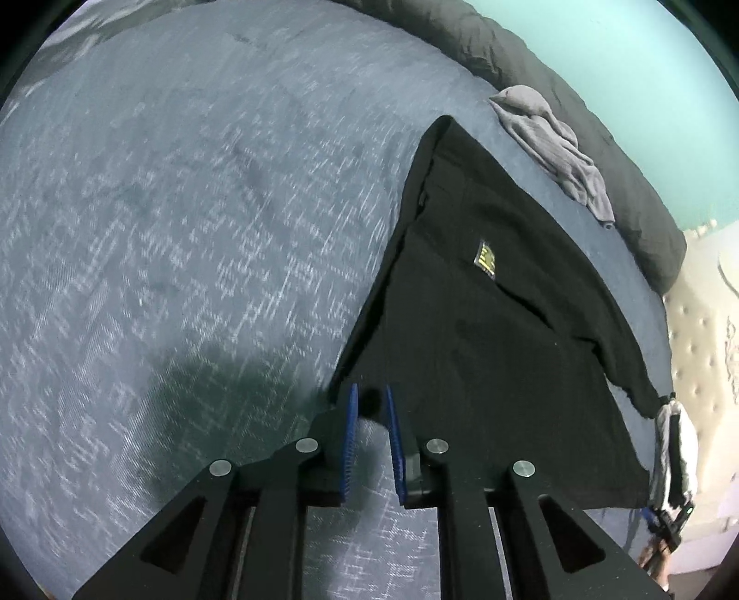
(1) Which is the far one, the crumpled grey garment @ (555, 135) or the blue-grey bed @ (185, 231)?
Solution: the crumpled grey garment
(2) Which is the far one, the spot at (414, 254) or the spot at (294, 230)?
Solution: the spot at (414, 254)
(3) Which is the far one, the spot at (172, 124) or the spot at (542, 454)?
Solution: the spot at (542, 454)
(4) Is the gap between the camera and the spot at (302, 135) smaller than 81 mm? Answer yes or no.
Solution: no
(5) How far apart are the spot at (395, 244) and the crumpled grey garment @ (555, 135) in real space, point to point? No need to be exact.
Solution: approximately 564 mm
(6) Is the spot at (395, 244) out past 100 mm from the camera? Answer yes or no.
Solution: yes
(7) What's the z-distance of the spot at (351, 241) from the camera? No need to be exact.
Solution: approximately 190 mm
